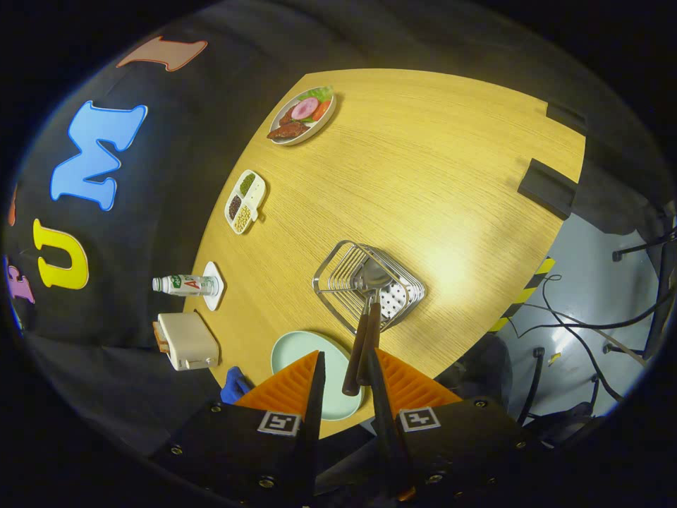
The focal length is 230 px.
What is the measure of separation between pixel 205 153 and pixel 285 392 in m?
0.72

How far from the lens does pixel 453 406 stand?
2.45 inches

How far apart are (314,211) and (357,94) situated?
1.066 feet

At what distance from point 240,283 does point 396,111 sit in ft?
1.79

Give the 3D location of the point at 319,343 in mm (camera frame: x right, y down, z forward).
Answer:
(-32, 165, 348)

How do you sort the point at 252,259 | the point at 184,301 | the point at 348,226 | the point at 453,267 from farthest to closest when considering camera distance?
the point at 184,301 > the point at 252,259 > the point at 348,226 > the point at 453,267

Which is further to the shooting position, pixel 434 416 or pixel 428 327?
pixel 428 327

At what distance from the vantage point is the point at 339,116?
0.41 metres

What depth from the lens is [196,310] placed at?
723 mm

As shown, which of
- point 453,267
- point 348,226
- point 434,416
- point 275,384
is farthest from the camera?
point 348,226

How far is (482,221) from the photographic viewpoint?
24.6cm

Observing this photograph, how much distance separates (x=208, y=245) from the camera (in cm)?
68.4

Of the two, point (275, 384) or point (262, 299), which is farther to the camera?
point (262, 299)

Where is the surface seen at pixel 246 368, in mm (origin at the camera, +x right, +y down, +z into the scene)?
(-242, 336, 495)

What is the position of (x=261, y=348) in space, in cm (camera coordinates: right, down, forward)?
(-17.3, 23.9, 45.8)

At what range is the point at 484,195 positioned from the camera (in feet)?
0.81

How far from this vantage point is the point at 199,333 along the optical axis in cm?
58.6

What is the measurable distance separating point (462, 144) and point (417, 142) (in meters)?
0.07

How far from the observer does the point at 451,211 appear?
0.889 feet

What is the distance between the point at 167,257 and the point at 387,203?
0.76m

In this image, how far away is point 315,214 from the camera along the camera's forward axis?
0.41 metres

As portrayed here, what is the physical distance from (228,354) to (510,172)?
782mm

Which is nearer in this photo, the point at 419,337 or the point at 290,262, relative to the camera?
the point at 419,337
